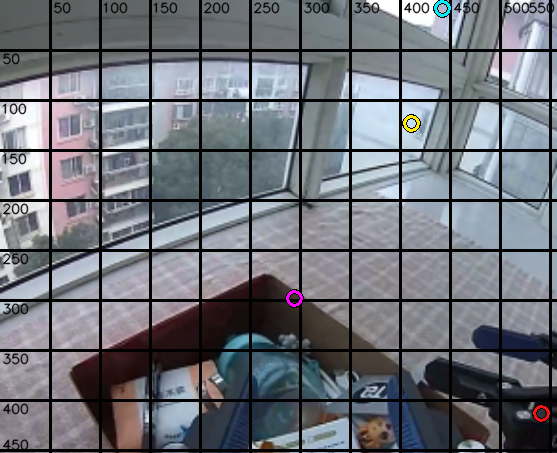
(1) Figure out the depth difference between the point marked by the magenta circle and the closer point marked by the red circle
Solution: 11.7in
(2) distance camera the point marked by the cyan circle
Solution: 35.3in
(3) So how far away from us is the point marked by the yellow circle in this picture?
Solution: 44.5in
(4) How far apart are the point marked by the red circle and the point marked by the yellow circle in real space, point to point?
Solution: 45.4in
